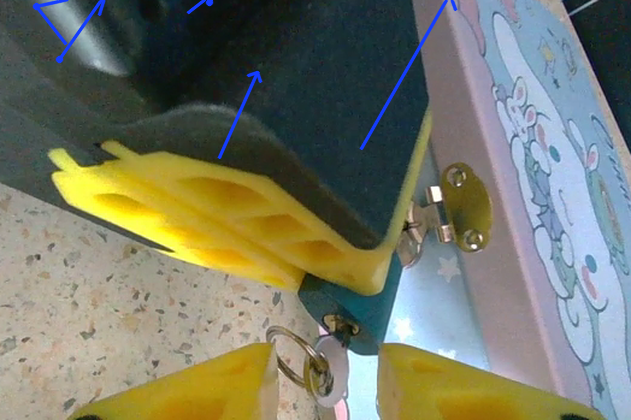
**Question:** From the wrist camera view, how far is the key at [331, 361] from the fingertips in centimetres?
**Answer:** 0.4cm

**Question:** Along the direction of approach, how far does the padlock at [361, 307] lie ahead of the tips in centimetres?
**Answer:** 0.7cm

